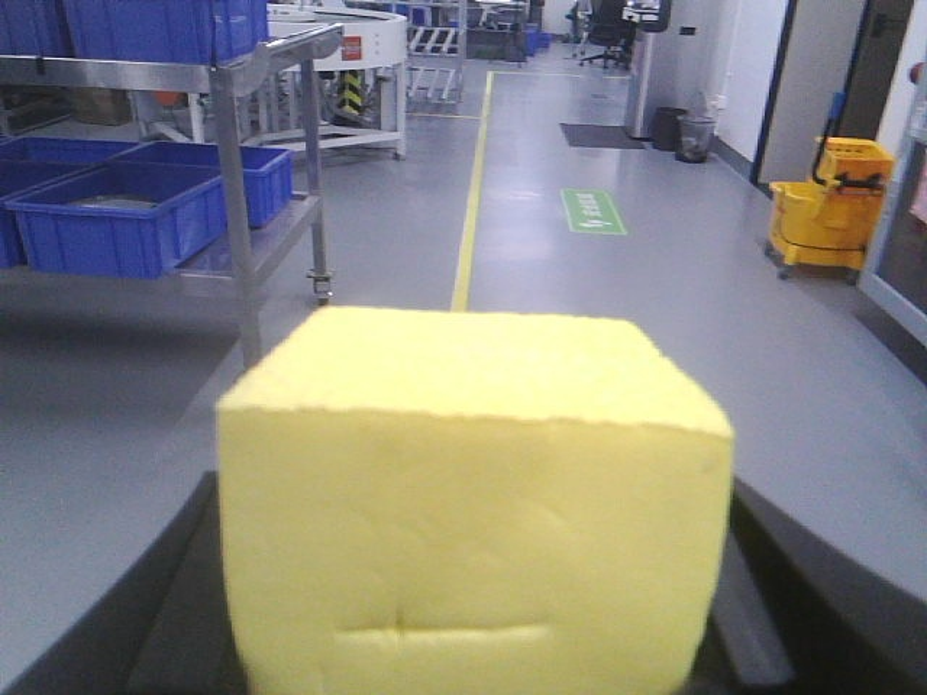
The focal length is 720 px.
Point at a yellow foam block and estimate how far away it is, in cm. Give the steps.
Position in the image: (472, 478)
Endpoints: (220, 500), (729, 500)
Size in pixels = 729 - 220 = 509 px
True size ≈ 5.4 cm
Depth = focal length · true size / size in pixels = 720 · 5.4 / 509 = 7.6 cm
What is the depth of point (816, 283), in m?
2.81
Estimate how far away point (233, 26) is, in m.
1.62
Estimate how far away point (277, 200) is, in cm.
215.6
